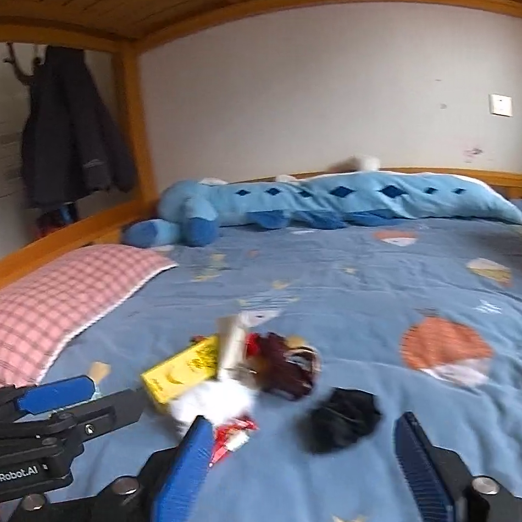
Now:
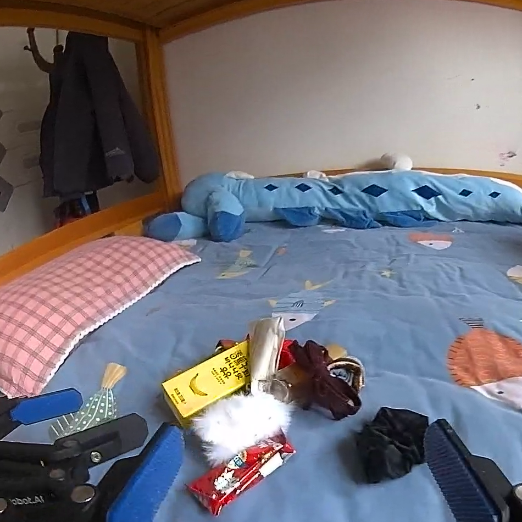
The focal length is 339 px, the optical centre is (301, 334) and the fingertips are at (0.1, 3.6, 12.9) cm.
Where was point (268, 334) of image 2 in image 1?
[234, 328]
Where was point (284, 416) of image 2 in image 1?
[249, 399]
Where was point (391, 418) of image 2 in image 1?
[343, 397]
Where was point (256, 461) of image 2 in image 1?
[224, 438]
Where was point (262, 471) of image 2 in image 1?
[230, 446]
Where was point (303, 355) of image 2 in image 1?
[266, 346]
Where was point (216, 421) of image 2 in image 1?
[189, 404]
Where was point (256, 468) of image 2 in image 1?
[224, 444]
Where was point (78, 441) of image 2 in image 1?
[73, 414]
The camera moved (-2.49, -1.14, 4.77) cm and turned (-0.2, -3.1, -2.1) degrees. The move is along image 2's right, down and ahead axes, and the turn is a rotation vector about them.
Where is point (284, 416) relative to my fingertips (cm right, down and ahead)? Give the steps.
Match in image 1: (249, 399)
Lens distortion: small
With the camera's turn undone = (249, 399) rotated by (0.2, 3.1, 2.1) degrees = (265, 396)
Parallax in y = 396 - 416 = -20 px
Pixels from centre = 396 - 334 = 62 px
Depth = (focal length × move down - pixels from centre × move ahead) / parallax = (339 × (-1.14) - 62 × 4.77) / (-20) = (-386.46 - 295.74) / (-20) = -682.2 / (-20) = 34.1 cm
Right of the camera ≈ -1.8 cm
Down from the camera ≈ 8.5 cm
From the fingertips = (right, down, depth) - fingertips = (-1.8, 8.5, 34.1) - (0.1, 3.6, 12.9) = (-1.9, 4.9, 21.2) cm
If I closed now, would that point be between the fingertips? no
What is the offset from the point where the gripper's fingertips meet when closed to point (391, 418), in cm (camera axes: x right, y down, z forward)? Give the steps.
Match in image 1: (343, 397)
Lens distortion: too large to triangulate
Depth by eye ≈ 30.8 cm
Right of the camera ≈ 8.6 cm
Down from the camera ≈ 8.0 cm
From the fingertips = (right, down, depth) - fingertips = (8.6, 8.0, 30.8) - (0.1, 3.6, 12.9) = (8.5, 4.4, 17.9) cm
If I closed now, would that point be between the fingertips? no
